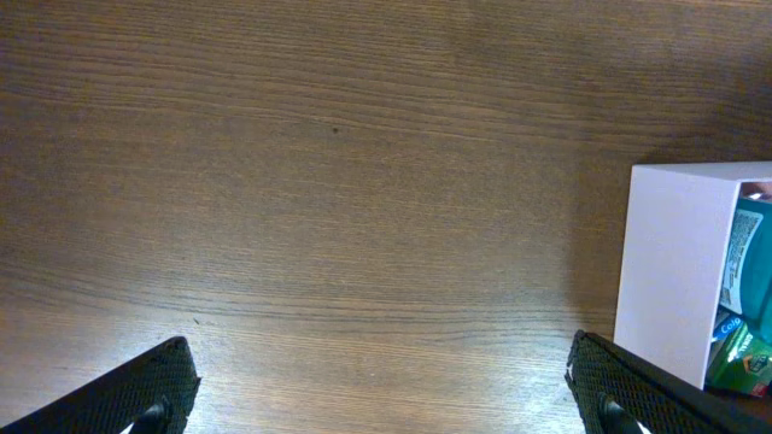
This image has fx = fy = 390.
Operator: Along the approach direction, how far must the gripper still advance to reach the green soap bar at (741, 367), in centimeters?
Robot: 14.8 cm
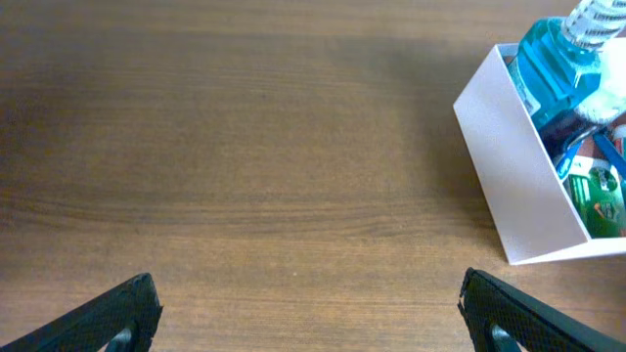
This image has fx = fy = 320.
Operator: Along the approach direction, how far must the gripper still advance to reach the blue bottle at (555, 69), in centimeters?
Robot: 18.9 cm
